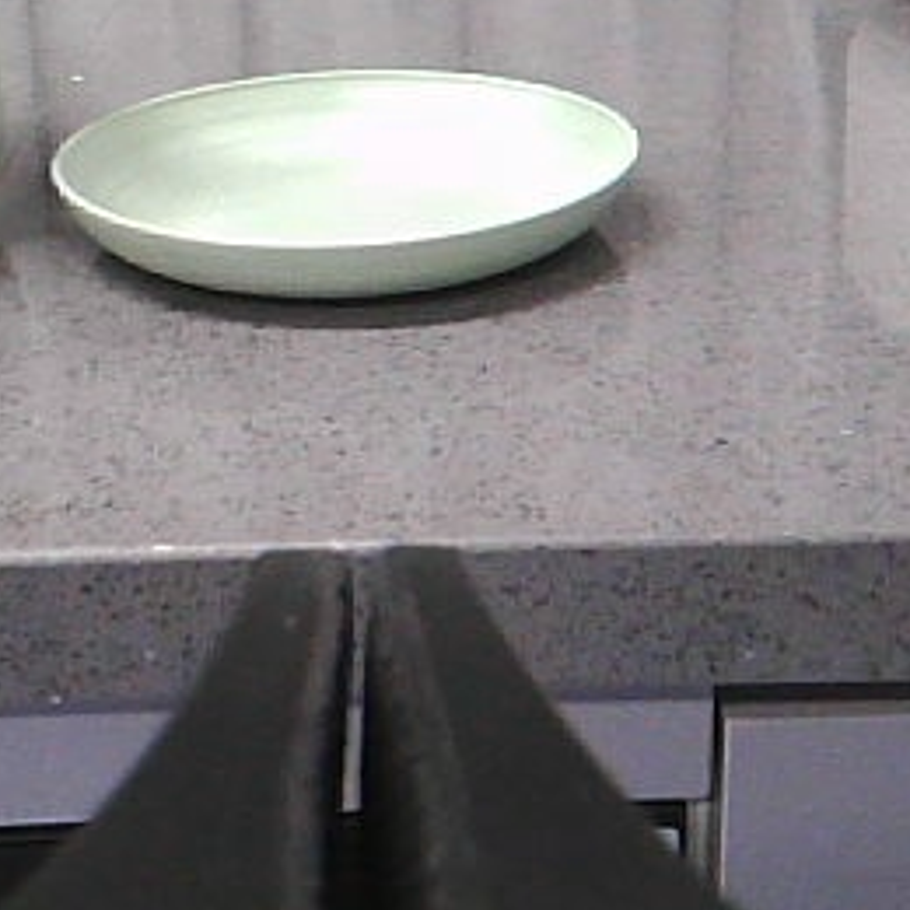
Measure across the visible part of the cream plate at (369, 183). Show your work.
Actual size ≈ 18.3 cm
Edges: (54, 183), (621, 183)
Apparent size = 621 − 54 = 567 px
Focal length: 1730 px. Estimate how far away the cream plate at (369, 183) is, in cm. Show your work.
Distance from the camera = focal length × actual size / apparent size = 1730 × 18.3 / 567 = 55.8 cm
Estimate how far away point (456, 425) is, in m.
0.448
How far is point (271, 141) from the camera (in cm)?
64.3
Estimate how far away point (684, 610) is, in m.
0.400
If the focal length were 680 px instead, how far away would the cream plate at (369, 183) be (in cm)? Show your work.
Distance from the camera = focal length × actual size / apparent size = 680 × 18.3 / 567 = 21.9 cm
